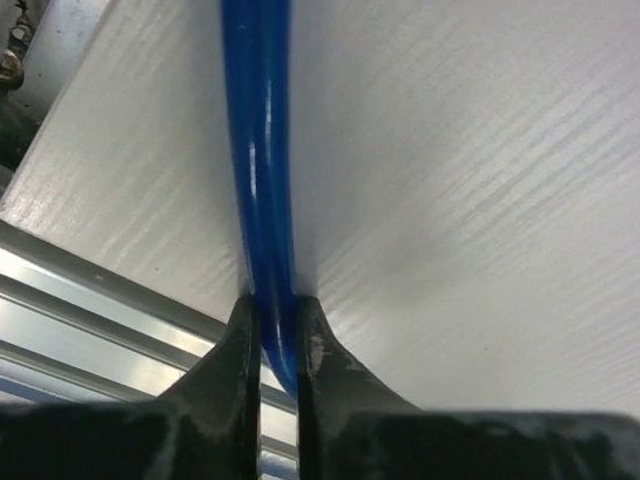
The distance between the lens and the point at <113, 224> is 12.3cm.
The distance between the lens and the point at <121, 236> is 12.5cm.
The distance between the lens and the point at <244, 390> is 8.1cm.
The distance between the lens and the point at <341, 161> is 11.5cm.
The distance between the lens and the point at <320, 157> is 11.4cm.
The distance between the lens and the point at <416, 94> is 10.5cm.
